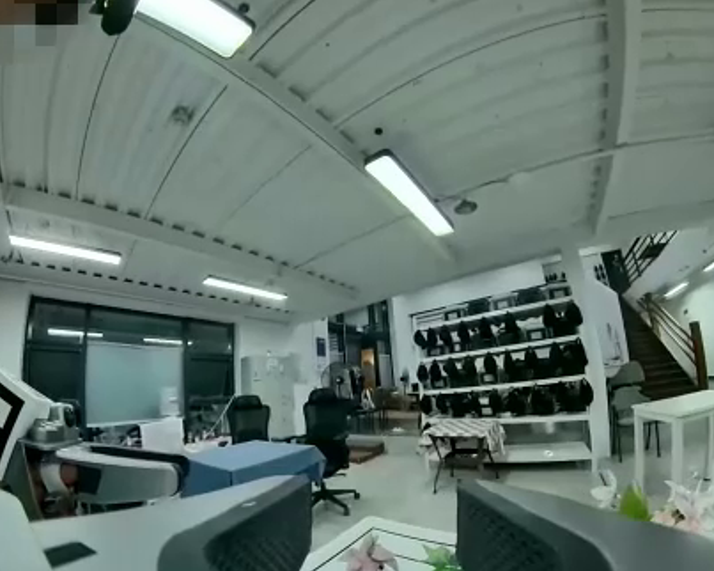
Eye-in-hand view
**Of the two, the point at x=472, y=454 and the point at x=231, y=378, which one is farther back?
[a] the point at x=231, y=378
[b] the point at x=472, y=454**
a

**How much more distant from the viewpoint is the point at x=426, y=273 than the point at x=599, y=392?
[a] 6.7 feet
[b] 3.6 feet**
a

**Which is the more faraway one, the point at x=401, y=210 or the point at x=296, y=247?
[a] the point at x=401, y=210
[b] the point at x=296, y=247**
b

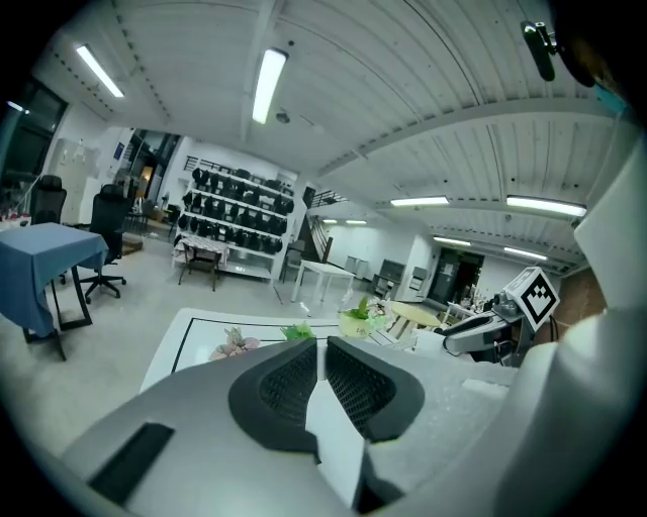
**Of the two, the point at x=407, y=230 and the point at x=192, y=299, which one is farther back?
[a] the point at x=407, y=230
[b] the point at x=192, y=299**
a

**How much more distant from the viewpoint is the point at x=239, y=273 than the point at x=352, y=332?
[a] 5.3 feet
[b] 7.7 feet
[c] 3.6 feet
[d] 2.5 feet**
b

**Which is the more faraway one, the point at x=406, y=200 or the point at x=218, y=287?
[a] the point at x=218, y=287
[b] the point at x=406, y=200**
b

